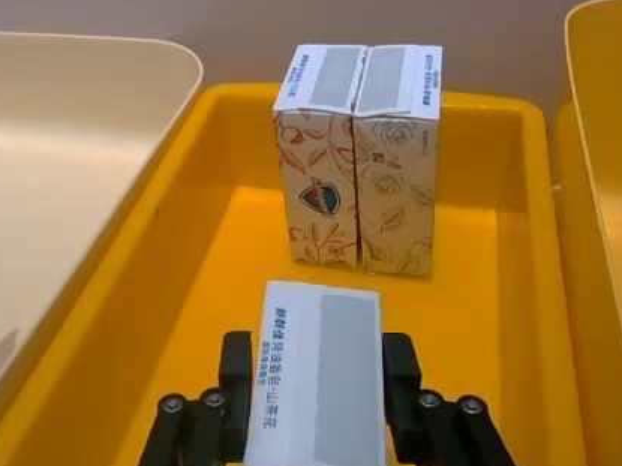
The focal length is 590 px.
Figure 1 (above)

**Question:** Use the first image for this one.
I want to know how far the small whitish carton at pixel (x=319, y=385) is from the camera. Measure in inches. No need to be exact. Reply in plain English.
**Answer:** That's 6 inches.

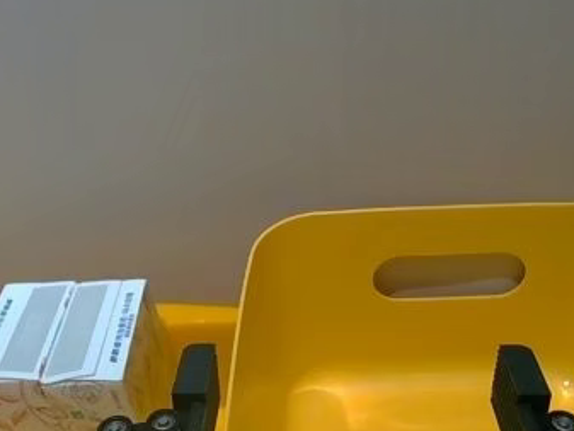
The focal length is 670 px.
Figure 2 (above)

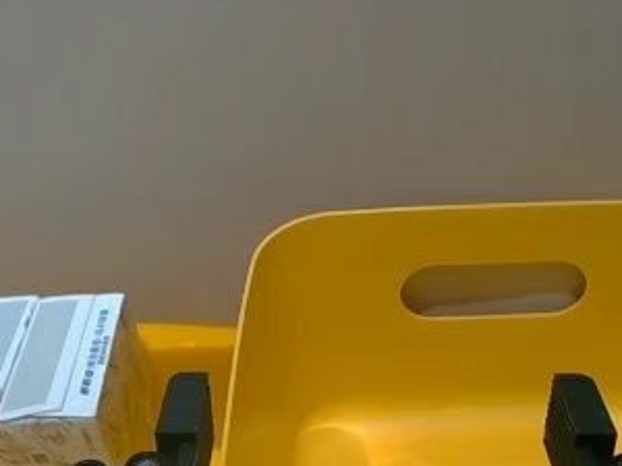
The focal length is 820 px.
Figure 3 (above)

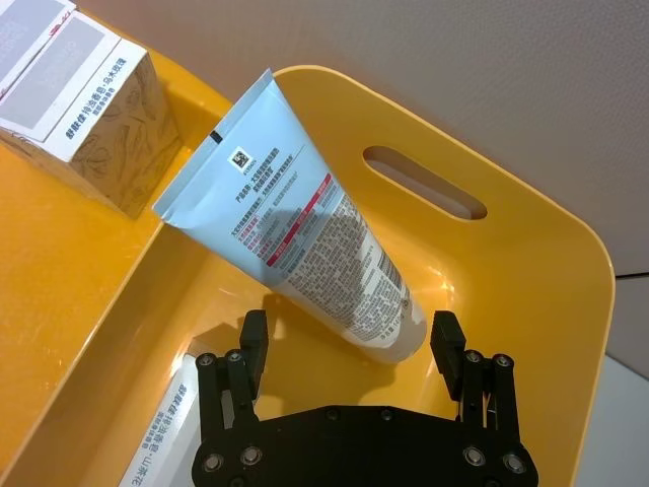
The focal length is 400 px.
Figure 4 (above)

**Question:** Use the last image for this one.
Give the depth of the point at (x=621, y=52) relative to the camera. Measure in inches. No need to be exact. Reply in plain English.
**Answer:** Roughly 5 inches.

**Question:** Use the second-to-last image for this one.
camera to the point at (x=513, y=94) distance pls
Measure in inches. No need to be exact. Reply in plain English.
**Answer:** 12 inches.

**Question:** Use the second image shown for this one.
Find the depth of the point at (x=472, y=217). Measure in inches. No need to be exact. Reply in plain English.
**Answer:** Roughly 13 inches.

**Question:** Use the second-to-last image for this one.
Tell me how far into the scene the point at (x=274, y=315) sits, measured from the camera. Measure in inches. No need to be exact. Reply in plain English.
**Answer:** 13 inches or so.

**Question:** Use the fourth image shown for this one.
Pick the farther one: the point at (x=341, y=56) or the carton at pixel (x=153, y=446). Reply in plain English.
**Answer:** The point at (x=341, y=56) is the farther one.

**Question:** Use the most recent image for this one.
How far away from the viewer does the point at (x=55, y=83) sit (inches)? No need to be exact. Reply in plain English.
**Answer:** It's 6 inches away.

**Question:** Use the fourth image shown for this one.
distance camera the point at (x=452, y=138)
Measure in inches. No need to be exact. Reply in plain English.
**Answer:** Looks like 7 inches.

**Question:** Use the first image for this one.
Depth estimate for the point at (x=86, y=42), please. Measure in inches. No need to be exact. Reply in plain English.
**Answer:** Depth: 15 inches.

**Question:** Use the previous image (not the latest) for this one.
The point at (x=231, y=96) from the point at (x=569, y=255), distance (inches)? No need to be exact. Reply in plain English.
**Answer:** approx 6 inches

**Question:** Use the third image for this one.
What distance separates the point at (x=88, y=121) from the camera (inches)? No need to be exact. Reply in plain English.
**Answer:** 13 inches, roughly.

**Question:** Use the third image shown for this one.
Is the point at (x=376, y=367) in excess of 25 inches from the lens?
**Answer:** Nope

